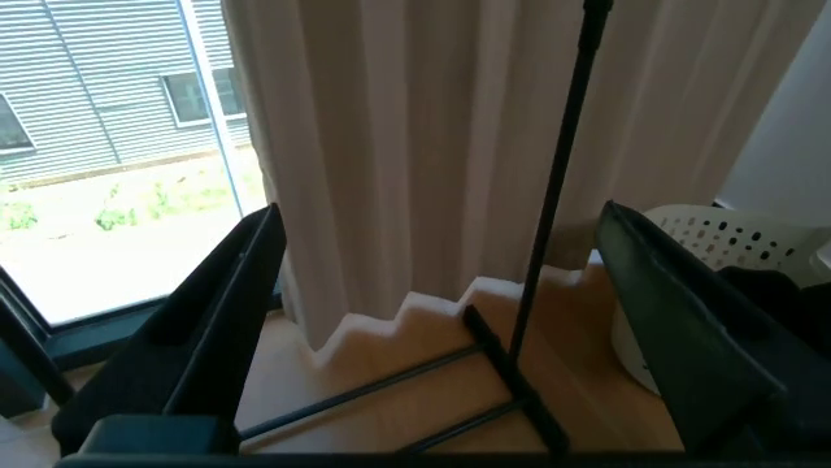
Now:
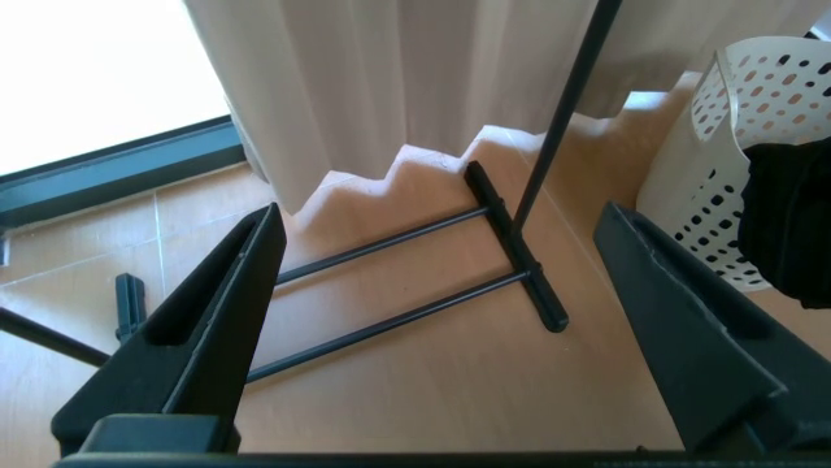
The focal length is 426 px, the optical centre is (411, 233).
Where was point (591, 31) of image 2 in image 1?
[547, 206]
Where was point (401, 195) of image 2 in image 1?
[409, 337]
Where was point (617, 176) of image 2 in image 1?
[591, 314]
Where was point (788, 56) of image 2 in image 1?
[694, 218]
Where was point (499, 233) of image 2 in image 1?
[497, 366]
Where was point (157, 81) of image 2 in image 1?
[213, 245]
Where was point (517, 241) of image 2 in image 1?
[514, 370]
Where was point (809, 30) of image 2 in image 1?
[714, 201]
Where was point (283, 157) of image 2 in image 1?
[315, 303]
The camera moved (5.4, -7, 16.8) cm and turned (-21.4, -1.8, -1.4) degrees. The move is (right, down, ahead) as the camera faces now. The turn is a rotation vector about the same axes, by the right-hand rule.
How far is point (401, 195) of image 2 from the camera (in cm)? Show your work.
Same point in image 1: (409, 337)
Lens distortion: small
Corrected for the turn = (409, 337) rotated by (21.4, 1.8, 1.4) degrees = (422, 176)
Disparity in x = 422 − 401 = 21 px
Pixels from centre = 422 − 411 = 11 px
Depth = (focal length × move right − pixels from centre × move ahead) ÷ disparity = (426 × 5.4 − 11 × 16.8) ÷ 21 = (2300.4 − 184.8) ÷ 21 = 2115.6 ÷ 21 = 100.7 cm
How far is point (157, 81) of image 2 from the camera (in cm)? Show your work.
Same point in image 1: (213, 245)
Lens distortion: small
Corrected for the turn = (213, 245) rotated by (21.4, 1.8, 1.4) degrees = (219, 76)
Disparity in x = 219 − 157 = 62 px
Pixels from centre = 219 − 411 = -192 px
Depth = (focal length × move right − pixels from centre × move ahead) ÷ disparity = (426 × 5.4 − (-192) × 16.8) ÷ 62 = (2300.4 − (-3225.6)) ÷ 62 = 5526 ÷ 62 = 89.1 cm
